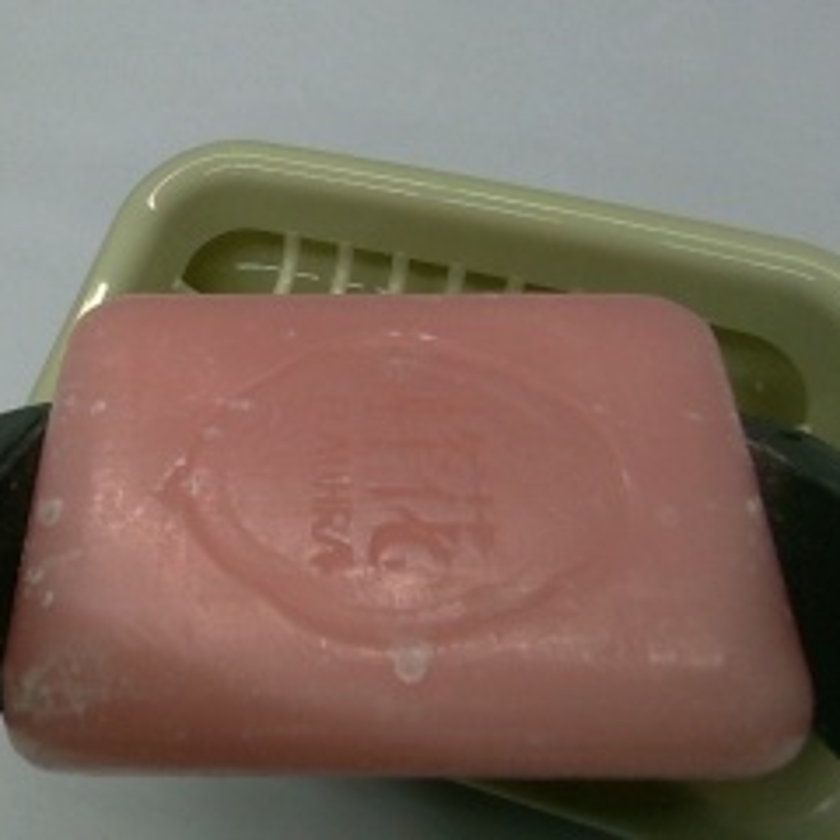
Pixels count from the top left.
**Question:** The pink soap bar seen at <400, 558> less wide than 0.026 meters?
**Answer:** no

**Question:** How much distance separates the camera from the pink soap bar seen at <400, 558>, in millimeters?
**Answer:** 68 millimeters

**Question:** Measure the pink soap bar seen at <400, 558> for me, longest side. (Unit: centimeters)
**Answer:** 7.1 centimeters

